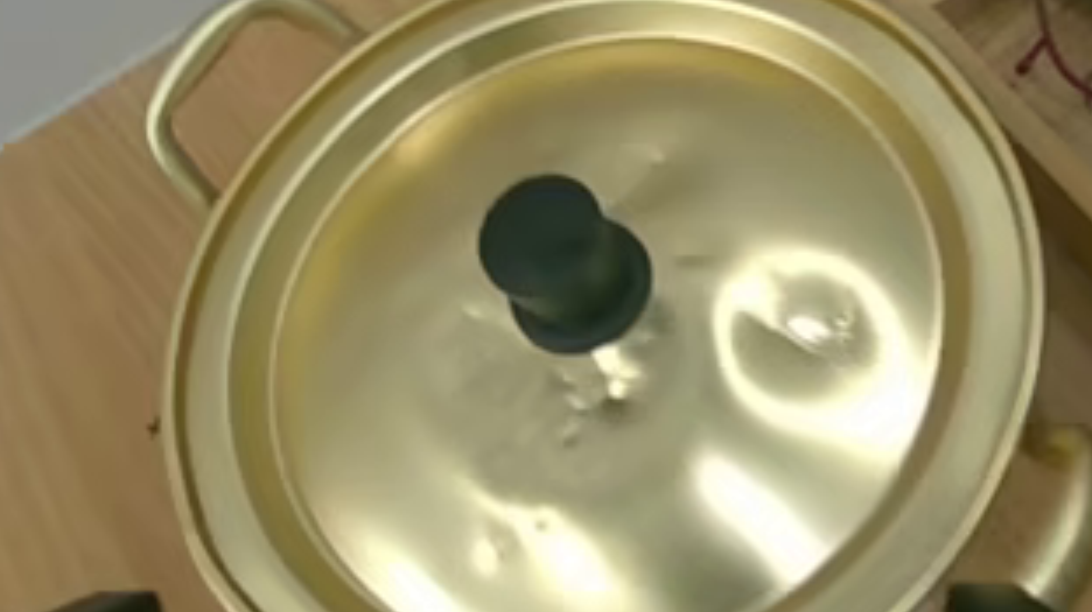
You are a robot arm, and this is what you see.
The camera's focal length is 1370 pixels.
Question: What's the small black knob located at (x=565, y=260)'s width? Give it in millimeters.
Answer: 34 millimeters

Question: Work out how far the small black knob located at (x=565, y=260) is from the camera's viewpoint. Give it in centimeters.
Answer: 23.4 centimeters

